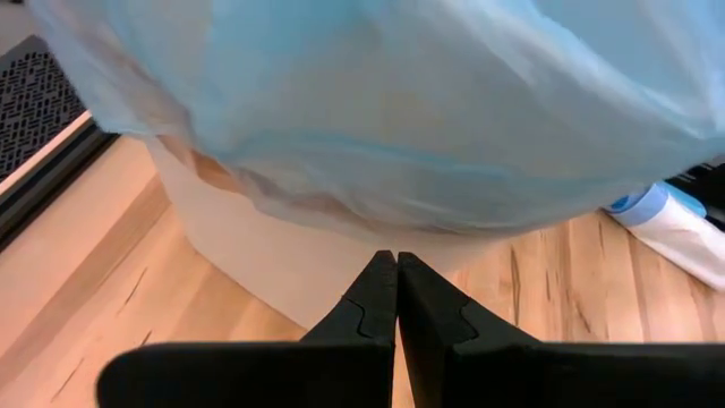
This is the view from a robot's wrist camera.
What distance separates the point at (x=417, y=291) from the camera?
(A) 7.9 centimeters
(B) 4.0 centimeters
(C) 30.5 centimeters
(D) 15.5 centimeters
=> A
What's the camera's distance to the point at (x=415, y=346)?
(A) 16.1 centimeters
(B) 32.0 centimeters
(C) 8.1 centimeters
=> C
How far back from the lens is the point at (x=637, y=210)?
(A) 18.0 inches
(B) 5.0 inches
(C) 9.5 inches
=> A
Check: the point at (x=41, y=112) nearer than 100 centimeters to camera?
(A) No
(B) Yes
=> B
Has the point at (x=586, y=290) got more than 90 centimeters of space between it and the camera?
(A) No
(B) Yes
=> A
